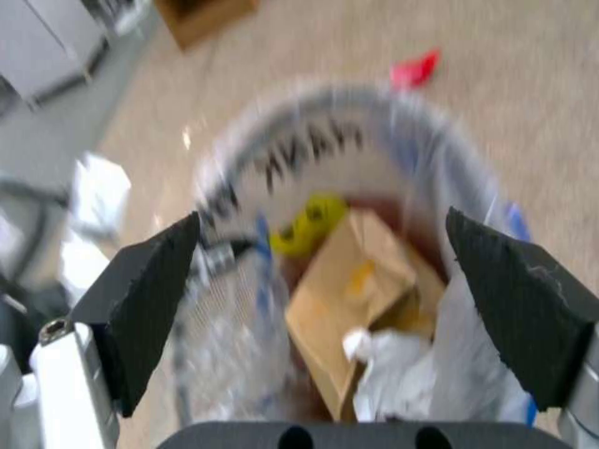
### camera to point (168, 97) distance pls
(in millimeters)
1262

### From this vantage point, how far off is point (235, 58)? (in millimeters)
1178

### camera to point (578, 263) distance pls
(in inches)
18.7

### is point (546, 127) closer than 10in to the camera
No

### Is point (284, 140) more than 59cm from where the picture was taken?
No

